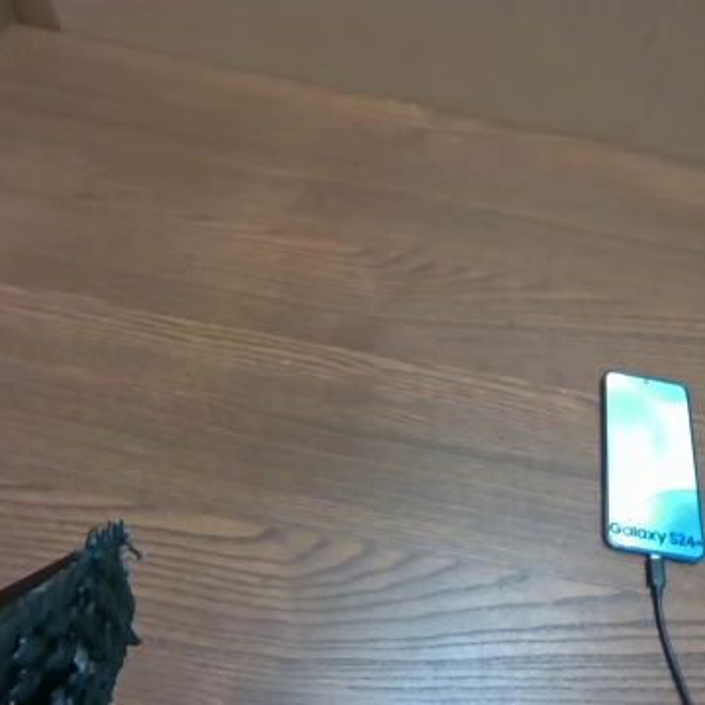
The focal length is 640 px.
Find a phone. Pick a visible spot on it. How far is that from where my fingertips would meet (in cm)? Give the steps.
Where the fingertips would meet: pixel (432, 579), depth ~ 9.5 cm
Phone: pixel (653, 510), depth ~ 48.2 cm
Ahead = object depth - fingertip depth = 48.2 - 9.5 = 38.7 cm
Right of the fingertips ~ 16.4 cm
Down from the fingertips ~ 8.5 cm
Total distance = sqrt(ahead**2 + right**2 + down**2) = sqrt(38.7**2 + 16.4**2 + 8.5**2) = 42.9 cm
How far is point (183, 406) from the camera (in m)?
0.484
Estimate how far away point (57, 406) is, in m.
0.469
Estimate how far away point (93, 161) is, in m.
0.624
